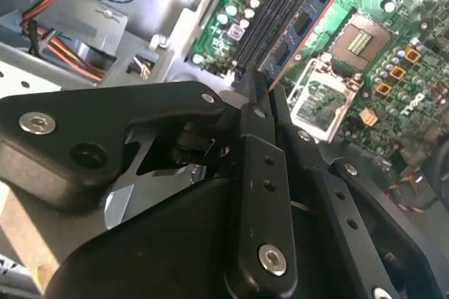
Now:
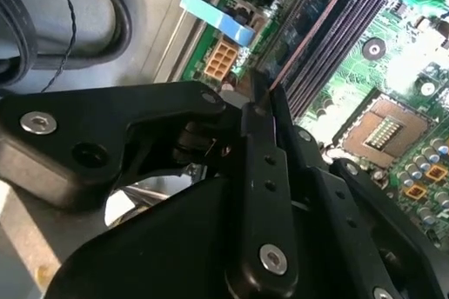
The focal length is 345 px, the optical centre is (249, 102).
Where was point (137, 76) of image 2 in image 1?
[186, 2]
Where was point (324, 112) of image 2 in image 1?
[318, 24]
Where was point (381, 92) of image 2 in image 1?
[358, 10]
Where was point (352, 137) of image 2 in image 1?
[338, 45]
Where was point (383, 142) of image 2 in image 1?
[360, 49]
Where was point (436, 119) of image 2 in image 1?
[396, 32]
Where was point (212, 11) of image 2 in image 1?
out of view
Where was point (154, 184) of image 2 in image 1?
hidden
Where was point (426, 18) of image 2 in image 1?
out of view
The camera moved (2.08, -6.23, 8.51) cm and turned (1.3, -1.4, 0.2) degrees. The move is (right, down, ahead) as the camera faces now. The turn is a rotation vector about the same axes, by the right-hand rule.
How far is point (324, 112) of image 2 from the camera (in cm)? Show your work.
Match in image 1: (318, 24)
Lens distortion: small
Corrected for the turn = (318, 24) rotated by (-1.3, 1.4, -0.2) degrees = (326, 32)
Disparity in y = 32 - 112 = -80 px
Pixels from centre = 32 - 102 = -70 px
Depth = (focal length * move down - pixels from centre * move ahead) / disparity = (345 * (-6.23) - (-70) * 8.51) / (-80) = (-2149.35 - (-595.7)) / (-80) = -1553.65 / (-80) = 19.4 cm
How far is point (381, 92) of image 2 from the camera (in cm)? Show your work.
Match in image 1: (358, 10)
Lens distortion: small
Corrected for the turn = (358, 10) rotated by (-1.3, 1.4, -0.2) degrees = (366, 17)
Disparity in y = 17 - 92 = -75 px
Pixels from centre = 17 - 102 = -85 px
Depth = (focal length * move down - pixels from centre * move ahead) / disparity = (345 * (-6.23) - (-85) * 8.51) / (-75) = (-2149.35 - (-723.35)) / (-75) = -1426 / (-75) = 19.0 cm
